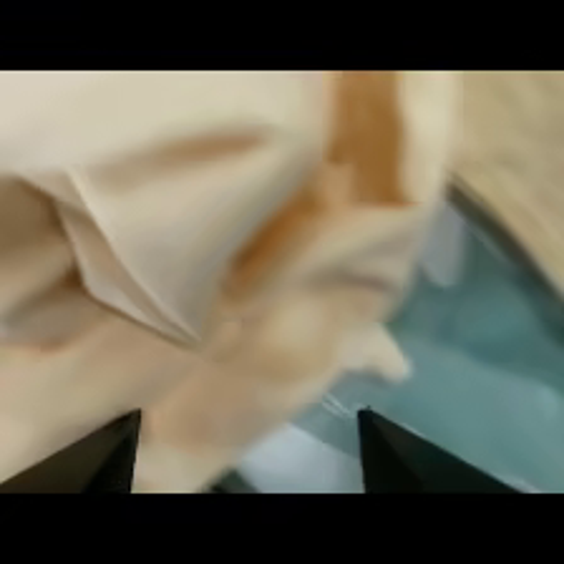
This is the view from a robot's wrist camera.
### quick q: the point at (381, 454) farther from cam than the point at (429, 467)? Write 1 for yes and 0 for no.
1

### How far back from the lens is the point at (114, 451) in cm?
16.3 centimetres

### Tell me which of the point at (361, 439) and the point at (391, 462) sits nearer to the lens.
The point at (391, 462)

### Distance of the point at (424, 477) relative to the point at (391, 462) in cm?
2.1 centimetres

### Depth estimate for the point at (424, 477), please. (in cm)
14.4 centimetres

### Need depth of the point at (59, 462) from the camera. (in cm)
14.7 centimetres

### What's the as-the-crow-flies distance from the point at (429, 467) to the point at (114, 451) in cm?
8.5 centimetres

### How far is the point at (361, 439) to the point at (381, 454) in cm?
2.0 centimetres

